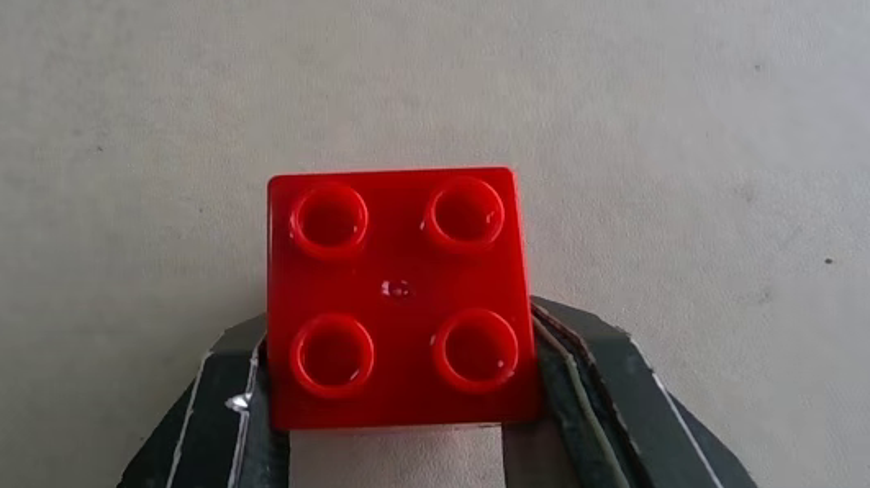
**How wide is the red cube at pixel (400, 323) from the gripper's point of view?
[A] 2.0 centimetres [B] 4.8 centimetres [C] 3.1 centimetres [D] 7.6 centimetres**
C

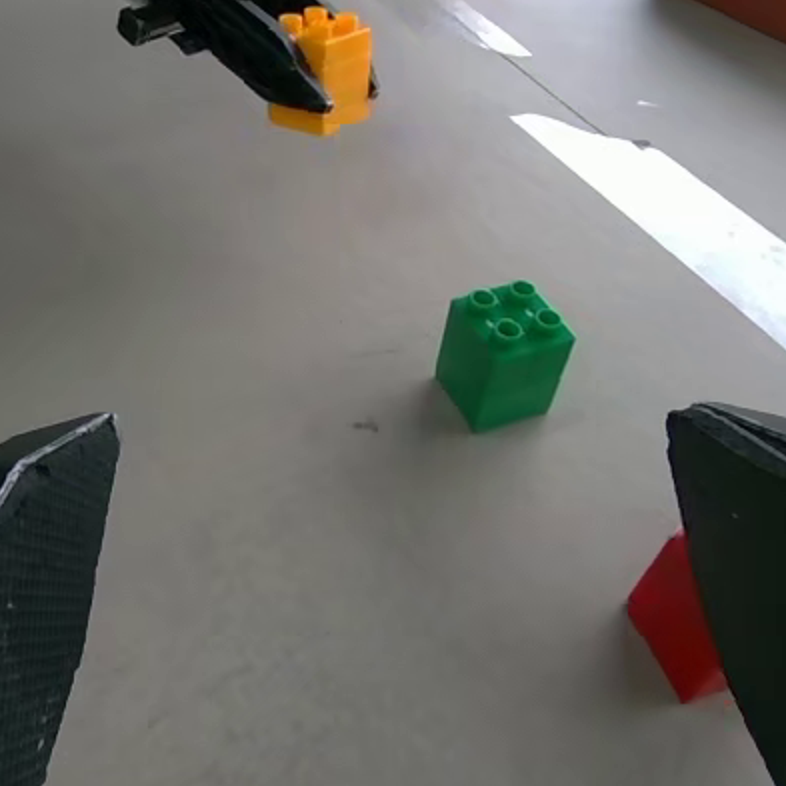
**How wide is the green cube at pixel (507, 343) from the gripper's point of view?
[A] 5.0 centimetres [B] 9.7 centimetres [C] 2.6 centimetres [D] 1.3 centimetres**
A

